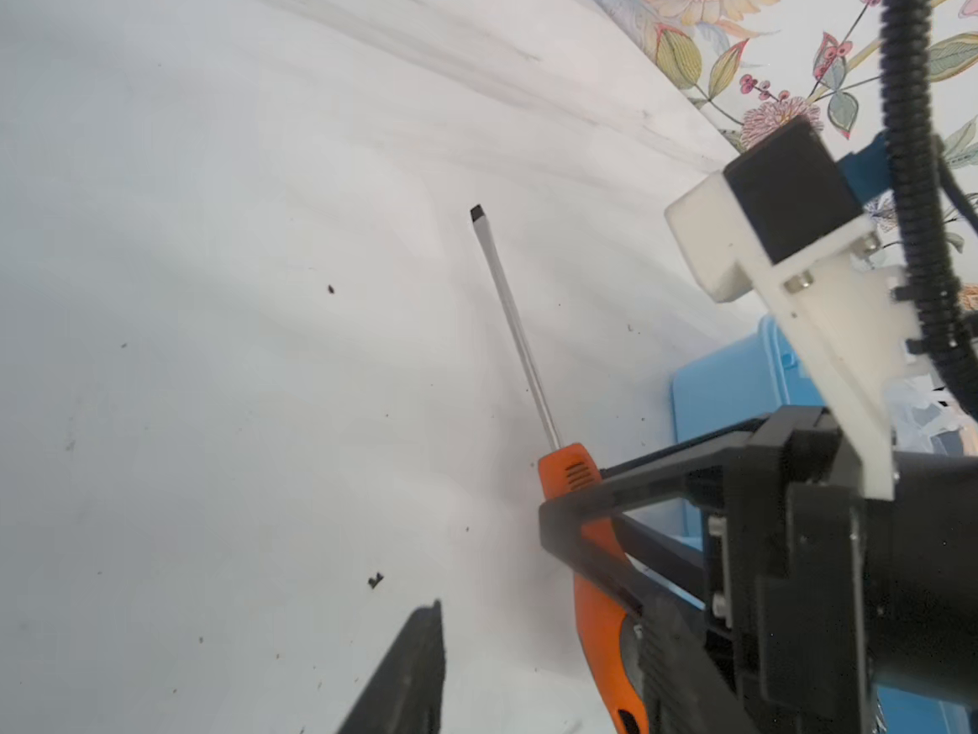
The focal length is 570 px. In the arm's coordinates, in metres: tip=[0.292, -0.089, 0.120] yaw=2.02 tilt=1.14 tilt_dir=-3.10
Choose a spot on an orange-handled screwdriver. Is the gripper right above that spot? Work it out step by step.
Orange-handled screwdriver: pixel (568, 468)
Where the gripper would land: (290, 656)
Error right in the image ≈ 0.070 m
Error up in the image ≈ 0.055 m
Image right, in the arm's axes = (cos(yaw), sin(yaw)) = (cos(2.02), sin(2.02)) = (-0.434, 0.901)
Image up, in the arm's axes = (-sin(yaw), cos(yaw)) = (-0.901, -0.434)
Move = error right × image right + error up × image up = 0.070 × (-0.434, 0.901) + 0.055 × (-0.901, -0.434) = (-0.080, 0.039) m
New position = tip + move = (0.292, -0.089) + (-0.080, 0.039) = (0.212, -0.050) m
Distance to move = √((-0.080)² + 0.039²) = 0.089 m
Lined up (within 0.02 m)? 0.089 ≥ 0.02, so no
